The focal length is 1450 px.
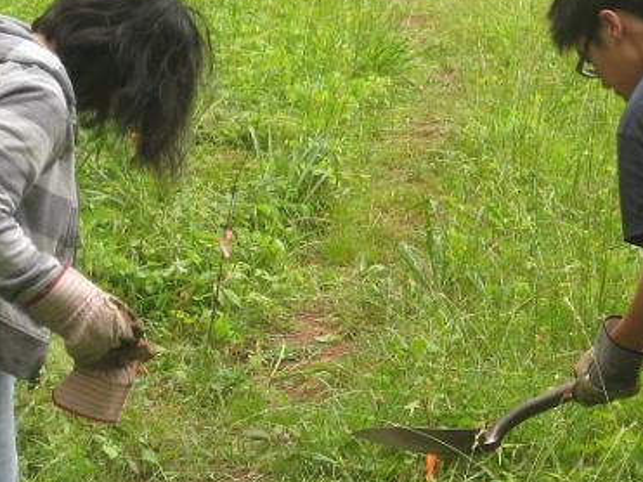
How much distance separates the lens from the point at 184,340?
5.33 m

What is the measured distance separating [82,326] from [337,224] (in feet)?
11.9

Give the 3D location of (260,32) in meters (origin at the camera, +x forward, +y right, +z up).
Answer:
(7.93, -0.33, 1.13)

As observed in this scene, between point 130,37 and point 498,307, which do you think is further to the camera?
point 498,307

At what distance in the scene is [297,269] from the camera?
5.88m

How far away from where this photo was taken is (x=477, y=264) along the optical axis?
17.3ft

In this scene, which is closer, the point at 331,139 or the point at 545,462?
the point at 545,462

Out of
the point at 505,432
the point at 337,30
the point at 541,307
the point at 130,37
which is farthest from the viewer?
the point at 337,30

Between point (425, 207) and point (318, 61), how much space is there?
176cm

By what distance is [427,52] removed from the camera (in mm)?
8339

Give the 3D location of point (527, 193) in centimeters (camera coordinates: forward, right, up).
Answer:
(590, 84, 19)

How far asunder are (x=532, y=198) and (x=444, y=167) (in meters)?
0.88

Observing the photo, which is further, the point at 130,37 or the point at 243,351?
the point at 243,351

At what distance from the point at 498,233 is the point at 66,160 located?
3130mm

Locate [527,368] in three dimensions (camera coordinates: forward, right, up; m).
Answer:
(4.52, 0.65, -0.40)

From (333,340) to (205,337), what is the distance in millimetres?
495

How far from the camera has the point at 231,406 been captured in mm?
4883

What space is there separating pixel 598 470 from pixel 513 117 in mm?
2973

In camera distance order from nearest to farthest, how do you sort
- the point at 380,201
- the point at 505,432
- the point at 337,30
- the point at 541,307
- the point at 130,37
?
the point at 130,37 → the point at 505,432 → the point at 541,307 → the point at 380,201 → the point at 337,30

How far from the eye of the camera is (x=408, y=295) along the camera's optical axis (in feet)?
17.4

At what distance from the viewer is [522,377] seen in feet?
14.6

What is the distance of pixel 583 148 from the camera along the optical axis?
20.2 feet

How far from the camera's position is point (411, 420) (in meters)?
4.44
